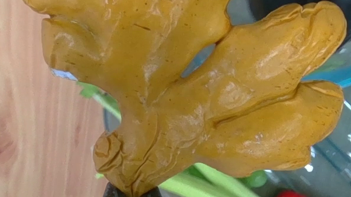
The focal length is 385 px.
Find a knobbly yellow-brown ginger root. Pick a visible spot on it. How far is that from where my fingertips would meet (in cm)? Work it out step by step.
Where the fingertips would meet: at (135, 191), depth ≈ 14.9 cm
Knobbly yellow-brown ginger root: at (171, 60), depth ≈ 11.6 cm
Ahead = object depth − fingertip depth = 11.6 − 14.9 = -3.3 cm
Right of the fingertips ≈ 1.1 cm
Down from the fingertips ≈ -4.4 cm
Distance = √(ahead² + right² + down²) = √((-3.3)² + 1.1² + (-4.4)²) = 5.6 cm
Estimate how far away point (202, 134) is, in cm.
12.3
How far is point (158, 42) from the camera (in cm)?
11.3
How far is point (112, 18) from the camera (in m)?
0.110
